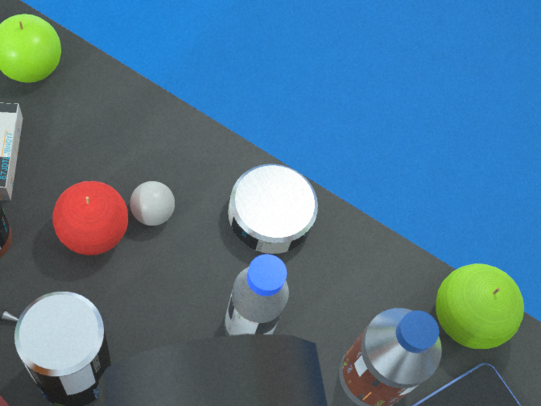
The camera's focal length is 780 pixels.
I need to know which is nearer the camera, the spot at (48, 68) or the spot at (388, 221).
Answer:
the spot at (48, 68)
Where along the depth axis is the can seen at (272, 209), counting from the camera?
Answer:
around 74.6 centimetres
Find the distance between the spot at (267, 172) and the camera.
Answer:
around 76.3 centimetres
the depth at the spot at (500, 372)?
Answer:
around 74.1 centimetres
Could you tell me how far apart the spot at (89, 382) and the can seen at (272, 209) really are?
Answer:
around 23.8 centimetres
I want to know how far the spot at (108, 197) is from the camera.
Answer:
around 70.2 centimetres
